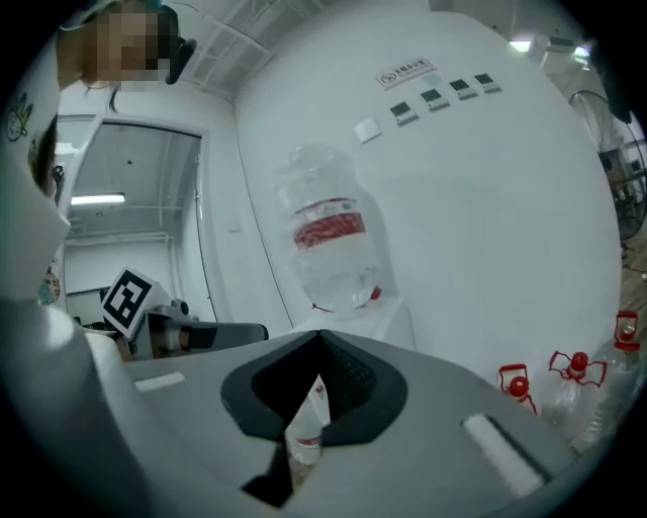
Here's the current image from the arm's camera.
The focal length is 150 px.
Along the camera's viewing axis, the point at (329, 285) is 15.1 inches out.
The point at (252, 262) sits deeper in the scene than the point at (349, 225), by 24.4 inches.
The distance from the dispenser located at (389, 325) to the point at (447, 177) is 18.9 inches.
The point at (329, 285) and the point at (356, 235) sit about 5.7 inches from each other.
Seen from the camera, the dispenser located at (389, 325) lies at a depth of 13.1 inches.
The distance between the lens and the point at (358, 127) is 20.1 inches.
